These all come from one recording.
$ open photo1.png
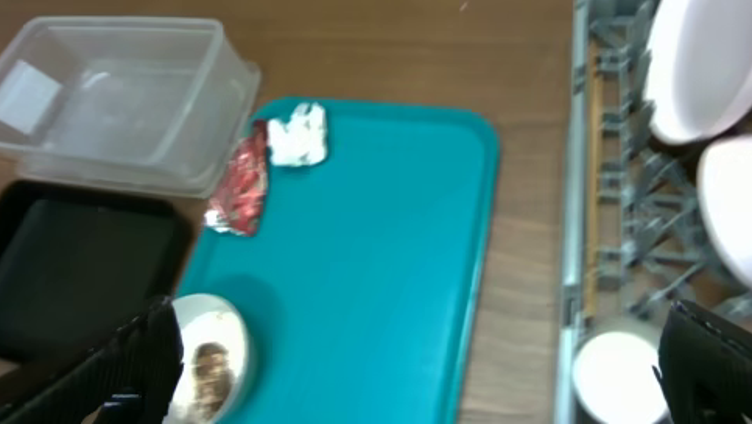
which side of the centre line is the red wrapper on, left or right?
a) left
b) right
a
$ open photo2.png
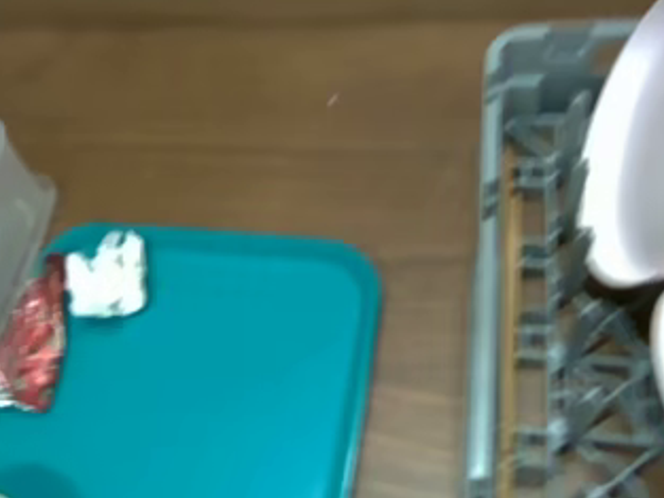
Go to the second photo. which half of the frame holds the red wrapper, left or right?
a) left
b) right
a
